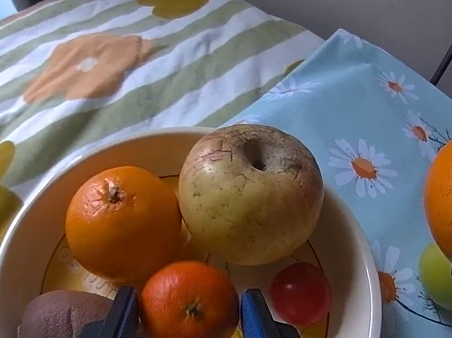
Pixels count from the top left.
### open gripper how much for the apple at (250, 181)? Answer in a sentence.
The apple at (250, 181) has a width of 6.7 cm.

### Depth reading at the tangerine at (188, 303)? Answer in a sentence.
The distance from the camera to the tangerine at (188, 303) comes out to 9.7 cm.

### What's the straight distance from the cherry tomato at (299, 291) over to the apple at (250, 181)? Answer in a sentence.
The actual distance between the cherry tomato at (299, 291) and the apple at (250, 181) is close to 5.9 cm.

